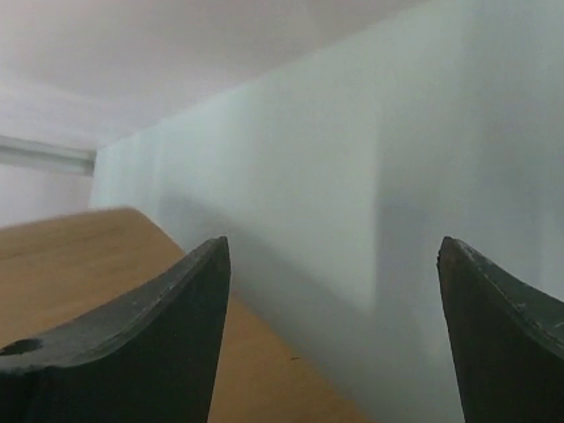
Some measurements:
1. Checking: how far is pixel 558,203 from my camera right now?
183 mm.
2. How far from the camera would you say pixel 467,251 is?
126 mm.
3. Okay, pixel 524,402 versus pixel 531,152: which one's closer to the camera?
Pixel 524,402.
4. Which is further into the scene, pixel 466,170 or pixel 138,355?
Pixel 466,170.
